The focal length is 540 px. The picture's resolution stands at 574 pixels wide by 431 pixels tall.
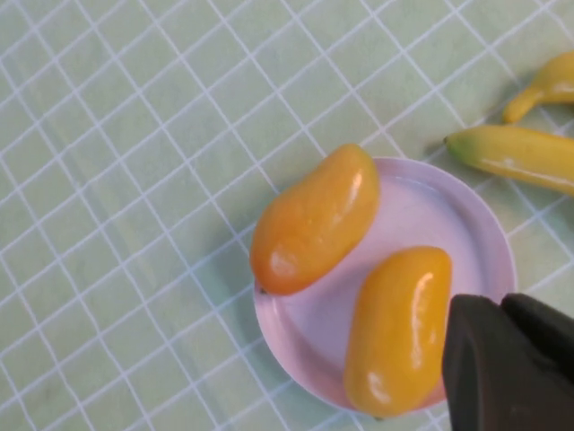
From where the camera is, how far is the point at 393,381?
35.4 cm

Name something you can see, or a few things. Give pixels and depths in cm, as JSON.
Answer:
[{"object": "pink plate", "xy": [448, 206], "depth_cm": 40.3}]

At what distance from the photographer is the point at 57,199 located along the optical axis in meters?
0.502

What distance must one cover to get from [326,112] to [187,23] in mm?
155

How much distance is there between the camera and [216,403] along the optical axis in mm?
437

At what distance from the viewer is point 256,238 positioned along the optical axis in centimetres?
38.4

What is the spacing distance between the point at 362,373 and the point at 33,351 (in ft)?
1.002

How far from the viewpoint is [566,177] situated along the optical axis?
359mm

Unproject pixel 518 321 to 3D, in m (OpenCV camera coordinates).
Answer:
(0.042, 0.018, 0.098)

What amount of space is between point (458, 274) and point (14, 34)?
0.471 metres

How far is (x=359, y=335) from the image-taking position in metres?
0.365

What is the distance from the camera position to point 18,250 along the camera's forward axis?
0.507 meters

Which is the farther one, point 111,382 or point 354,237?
point 111,382

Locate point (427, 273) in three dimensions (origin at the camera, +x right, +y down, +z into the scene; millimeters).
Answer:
(95, 33, 359)

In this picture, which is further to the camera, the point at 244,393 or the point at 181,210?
the point at 181,210

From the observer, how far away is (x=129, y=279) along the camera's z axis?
0.472 meters

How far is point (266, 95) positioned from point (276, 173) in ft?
0.223
